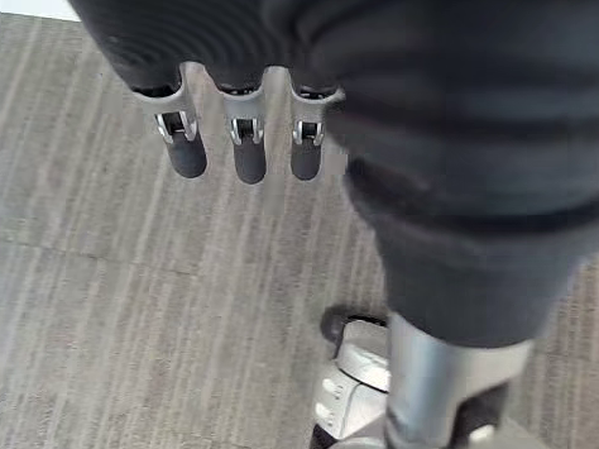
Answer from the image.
1. Compute the depth of the spot at pixel (106, 135) in camera coordinates.
A. 45.4 inches B. 23.3 inches C. 88.4 inches
B
2. please estimate depth for the floor at (73, 310)
A. 2.3 inches B. 10.3 inches C. 4.9 inches D. 21.8 inches
D
3. i need the depth for the spot at pixel (362, 81)
A. 2.5 inches B. 5.7 inches C. 8.7 inches D. 3.8 inches
A
4. For this image, determine the depth of the spot at pixel (298, 202).
A. 58.7 inches B. 21.9 inches C. 96.1 inches D. 35.9 inches
B
5. Measure the straight-line distance from the spot at pixel (298, 202) to the spot at pixel (593, 428).
A. 44.5 inches B. 14.0 inches C. 20.6 inches D. 30.2 inches
C
6. Pick the farther one: the spot at pixel (542, 350) or the spot at pixel (97, 81).
A. the spot at pixel (542, 350) B. the spot at pixel (97, 81)
B
7. If I'm looking through this camera, how far away is the spot at pixel (593, 428)?
A. 20.2 inches B. 29.0 inches C. 14.1 inches D. 41.7 inches
A
